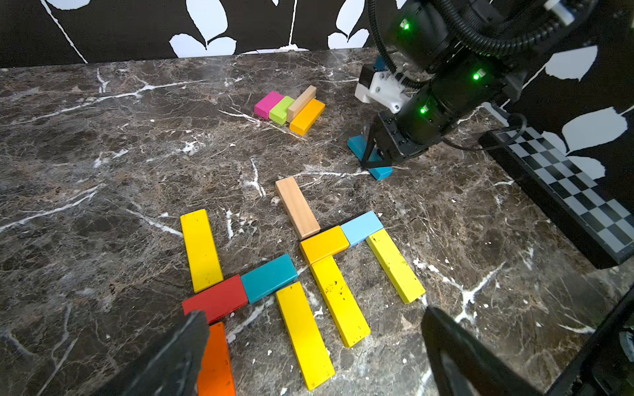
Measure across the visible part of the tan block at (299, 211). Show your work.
Real size ≈ 9.0 cm
Edges: (282, 178), (311, 235)
Size in pixels = √((311 - 282)² + (235 - 178)²) = 64 px
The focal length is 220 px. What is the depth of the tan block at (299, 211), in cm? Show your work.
Depth = focal length × real size / size in pixels = 220 × 9.0 / 64 = 30.9 cm
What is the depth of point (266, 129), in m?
0.398
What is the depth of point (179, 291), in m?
0.244
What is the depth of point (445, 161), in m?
0.441
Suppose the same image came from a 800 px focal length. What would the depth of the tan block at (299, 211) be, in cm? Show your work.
Depth = focal length × real size / size in pixels = 800 × 9.0 / 64 = 112.5 cm
